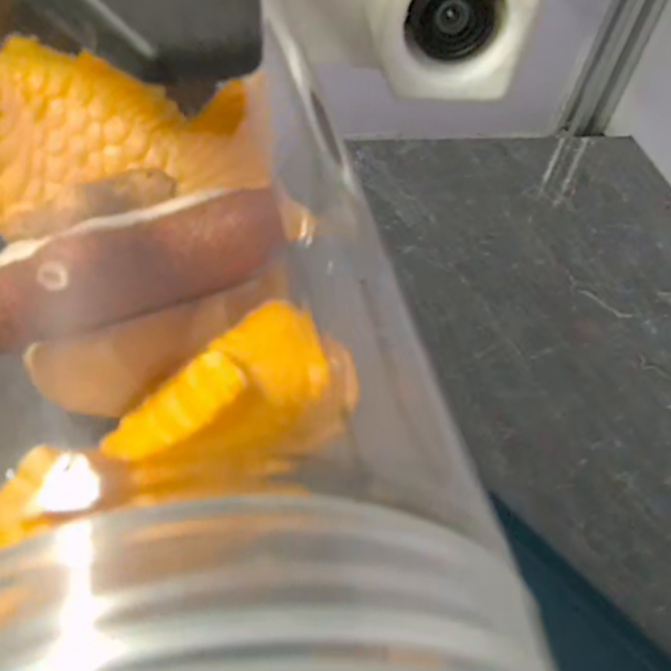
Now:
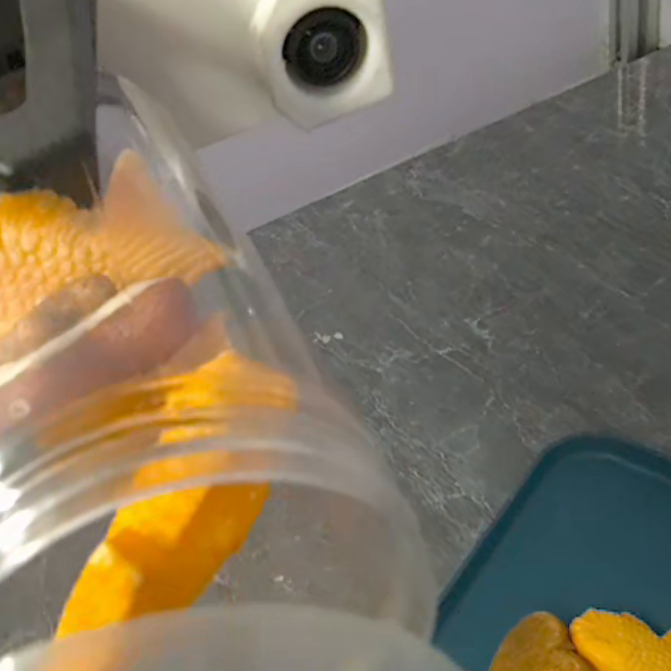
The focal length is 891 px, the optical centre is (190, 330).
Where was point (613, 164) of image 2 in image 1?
[538, 226]
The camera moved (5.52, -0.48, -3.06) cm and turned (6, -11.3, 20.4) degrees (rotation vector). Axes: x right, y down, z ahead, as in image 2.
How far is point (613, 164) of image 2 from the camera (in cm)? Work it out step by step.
In image 1: (538, 226)
Lens distortion: small, but non-square pixels can throw off triangulation
Depth by eye ≈ 70.5 cm
